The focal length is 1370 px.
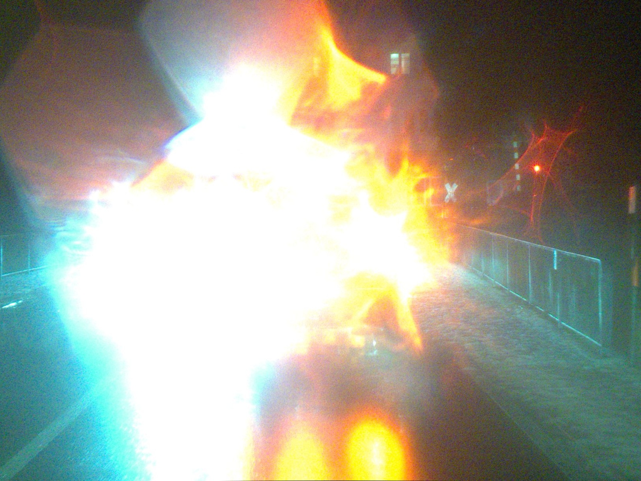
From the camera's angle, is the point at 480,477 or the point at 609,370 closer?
the point at 480,477

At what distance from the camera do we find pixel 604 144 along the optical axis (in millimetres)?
31468

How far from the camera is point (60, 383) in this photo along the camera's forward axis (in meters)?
11.9

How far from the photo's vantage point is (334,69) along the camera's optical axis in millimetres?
73385

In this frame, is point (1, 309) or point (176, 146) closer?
point (1, 309)

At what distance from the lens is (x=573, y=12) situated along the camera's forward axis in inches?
1438

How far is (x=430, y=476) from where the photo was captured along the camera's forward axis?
803 cm

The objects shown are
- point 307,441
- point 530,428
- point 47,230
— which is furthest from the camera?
point 47,230

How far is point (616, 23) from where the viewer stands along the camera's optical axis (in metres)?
31.4

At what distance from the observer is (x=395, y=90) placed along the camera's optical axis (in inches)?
2861

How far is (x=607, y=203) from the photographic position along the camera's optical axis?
3402 cm

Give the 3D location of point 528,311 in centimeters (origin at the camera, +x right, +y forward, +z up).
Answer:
(277, 1824, -94)

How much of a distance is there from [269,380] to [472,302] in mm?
8064

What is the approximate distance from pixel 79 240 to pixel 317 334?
23094 mm

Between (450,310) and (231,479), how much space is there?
1145cm

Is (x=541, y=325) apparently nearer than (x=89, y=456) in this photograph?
No

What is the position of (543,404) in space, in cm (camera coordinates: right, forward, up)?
(171, 1049, -125)

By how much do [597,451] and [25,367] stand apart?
21.6 feet

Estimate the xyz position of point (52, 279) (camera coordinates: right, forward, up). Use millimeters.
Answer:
(-5465, 28039, -801)

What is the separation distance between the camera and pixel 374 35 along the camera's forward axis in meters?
72.8

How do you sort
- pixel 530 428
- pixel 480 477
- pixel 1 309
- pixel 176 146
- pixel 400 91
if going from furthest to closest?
pixel 400 91 → pixel 176 146 → pixel 1 309 → pixel 530 428 → pixel 480 477

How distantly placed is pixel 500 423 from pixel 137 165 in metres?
65.5

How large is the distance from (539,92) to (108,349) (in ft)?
73.2
